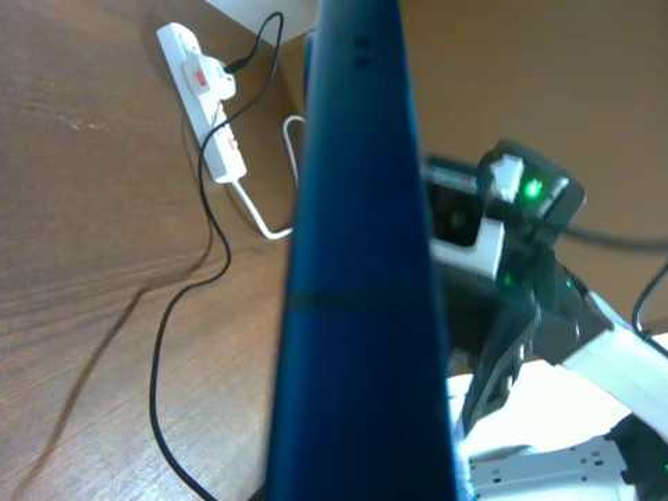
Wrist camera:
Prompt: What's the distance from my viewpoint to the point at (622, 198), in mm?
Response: Looking through the camera, the point at (622, 198) is about 825 mm away.

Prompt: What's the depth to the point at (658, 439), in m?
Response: The z-distance from the camera to the point at (658, 439) is 0.415 m.

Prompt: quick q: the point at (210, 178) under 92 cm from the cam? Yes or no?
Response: yes

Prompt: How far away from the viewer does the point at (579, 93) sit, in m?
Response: Seen from the camera, the point at (579, 93) lies at a depth of 0.831 m.

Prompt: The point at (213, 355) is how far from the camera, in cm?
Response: Seen from the camera, the point at (213, 355) lies at a depth of 48.6 cm.

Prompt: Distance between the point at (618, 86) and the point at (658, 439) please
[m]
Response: Going straight from the point at (618, 86) to the point at (658, 439) covers 0.668 m.

